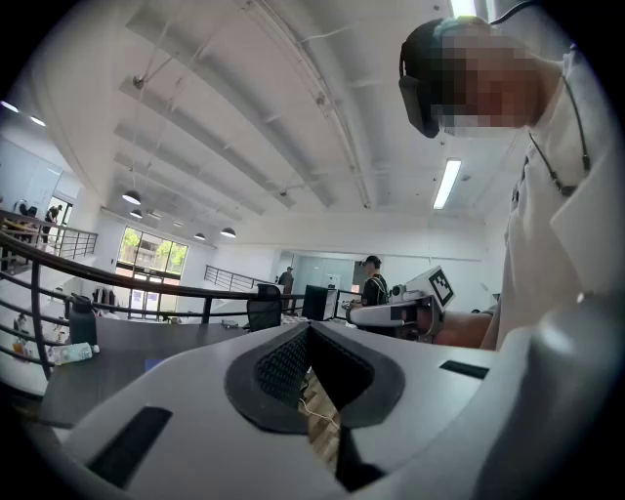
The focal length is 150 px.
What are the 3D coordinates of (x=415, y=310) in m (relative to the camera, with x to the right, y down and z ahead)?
(0.166, 0.096, 0.194)

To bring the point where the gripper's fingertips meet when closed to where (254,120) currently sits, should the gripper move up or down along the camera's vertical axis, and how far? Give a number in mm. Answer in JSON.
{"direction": "up", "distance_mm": 2205}

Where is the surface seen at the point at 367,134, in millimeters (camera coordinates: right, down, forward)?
(908, -1824, 1890)

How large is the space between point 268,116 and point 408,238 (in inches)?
150.13

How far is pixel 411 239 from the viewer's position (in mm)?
3048

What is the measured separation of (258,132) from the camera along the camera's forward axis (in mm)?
2054

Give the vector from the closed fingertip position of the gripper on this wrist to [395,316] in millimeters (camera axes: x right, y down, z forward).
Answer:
(113, 43, 72)

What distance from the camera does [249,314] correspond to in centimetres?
125.6

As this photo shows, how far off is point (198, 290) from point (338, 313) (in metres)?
1.942

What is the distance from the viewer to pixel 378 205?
360.6 cm

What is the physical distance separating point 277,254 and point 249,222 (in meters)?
2.216

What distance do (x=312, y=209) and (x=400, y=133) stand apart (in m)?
3.385

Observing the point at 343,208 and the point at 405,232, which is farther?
the point at 343,208

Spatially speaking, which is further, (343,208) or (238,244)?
(238,244)

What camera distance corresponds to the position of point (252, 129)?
2005mm

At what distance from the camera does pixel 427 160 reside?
77.03 inches

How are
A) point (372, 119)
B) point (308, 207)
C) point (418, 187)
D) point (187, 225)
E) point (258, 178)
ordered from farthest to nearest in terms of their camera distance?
point (187, 225) → point (308, 207) → point (258, 178) → point (418, 187) → point (372, 119)

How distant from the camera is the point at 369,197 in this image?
3.352 meters

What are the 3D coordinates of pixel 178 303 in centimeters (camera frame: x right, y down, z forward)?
(-622.2, 254.6, 533.4)

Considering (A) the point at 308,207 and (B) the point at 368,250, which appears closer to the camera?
(B) the point at 368,250

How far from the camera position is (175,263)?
599.8 centimetres

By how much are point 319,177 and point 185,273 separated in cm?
773.4

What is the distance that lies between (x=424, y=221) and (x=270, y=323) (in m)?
3.837

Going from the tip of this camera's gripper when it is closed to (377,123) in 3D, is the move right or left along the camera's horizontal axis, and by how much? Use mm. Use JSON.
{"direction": "right", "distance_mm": 988}

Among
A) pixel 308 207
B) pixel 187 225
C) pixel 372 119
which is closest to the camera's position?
pixel 372 119

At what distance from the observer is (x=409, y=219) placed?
10.485ft

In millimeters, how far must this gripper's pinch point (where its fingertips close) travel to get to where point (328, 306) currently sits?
2085
